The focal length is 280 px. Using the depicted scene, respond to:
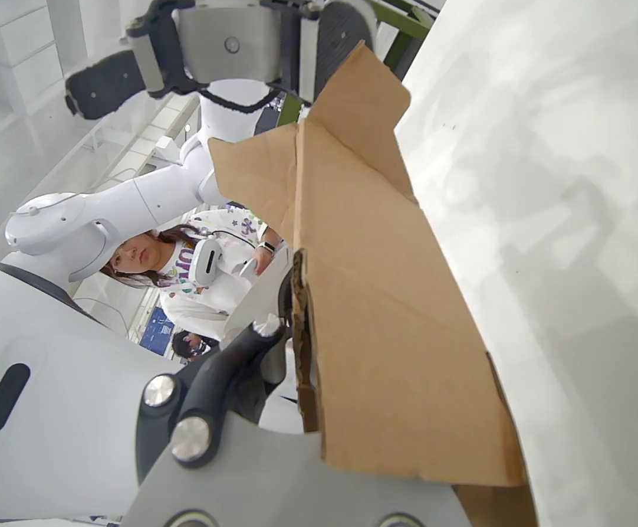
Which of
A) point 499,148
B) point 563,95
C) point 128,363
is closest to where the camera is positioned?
point 563,95

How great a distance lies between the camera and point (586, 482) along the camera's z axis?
0.139 m

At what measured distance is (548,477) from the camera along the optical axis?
0.159 meters

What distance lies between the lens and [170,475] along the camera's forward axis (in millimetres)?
55

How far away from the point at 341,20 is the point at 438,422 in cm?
15.8

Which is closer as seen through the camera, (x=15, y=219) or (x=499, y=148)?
(x=499, y=148)

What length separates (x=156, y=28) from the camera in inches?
4.90

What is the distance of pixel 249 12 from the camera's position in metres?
0.134

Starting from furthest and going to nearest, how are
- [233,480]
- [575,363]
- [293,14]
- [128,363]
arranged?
[128,363]
[575,363]
[293,14]
[233,480]

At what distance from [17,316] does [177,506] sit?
1.307 ft

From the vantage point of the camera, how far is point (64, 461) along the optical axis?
0.291m

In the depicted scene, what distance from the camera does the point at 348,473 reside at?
0.057m

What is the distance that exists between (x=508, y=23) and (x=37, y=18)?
5788 millimetres

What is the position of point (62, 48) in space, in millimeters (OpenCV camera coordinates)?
(-3814, -3173, 3490)

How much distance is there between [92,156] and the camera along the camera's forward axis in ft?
14.852

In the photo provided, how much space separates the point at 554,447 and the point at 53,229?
1.971 ft

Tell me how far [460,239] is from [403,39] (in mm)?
892

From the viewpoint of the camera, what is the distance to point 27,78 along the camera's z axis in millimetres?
3201

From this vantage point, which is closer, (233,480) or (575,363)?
(233,480)

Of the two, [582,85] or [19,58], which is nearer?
[582,85]

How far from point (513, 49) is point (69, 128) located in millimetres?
5952

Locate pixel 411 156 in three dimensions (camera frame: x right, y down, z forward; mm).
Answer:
(128, -150, 378)

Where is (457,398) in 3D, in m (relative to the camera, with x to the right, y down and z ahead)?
(0.037, 0.036, 0.077)
